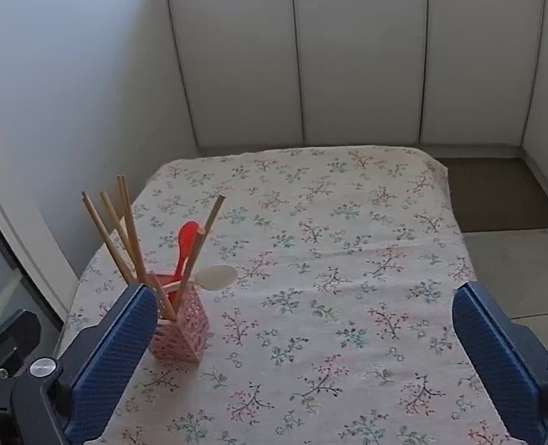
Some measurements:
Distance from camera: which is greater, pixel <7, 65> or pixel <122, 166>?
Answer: Probably pixel <122, 166>.
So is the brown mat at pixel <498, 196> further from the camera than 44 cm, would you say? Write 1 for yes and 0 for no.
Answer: 1
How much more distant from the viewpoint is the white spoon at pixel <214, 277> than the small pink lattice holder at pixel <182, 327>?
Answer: Something like 13.7 cm.
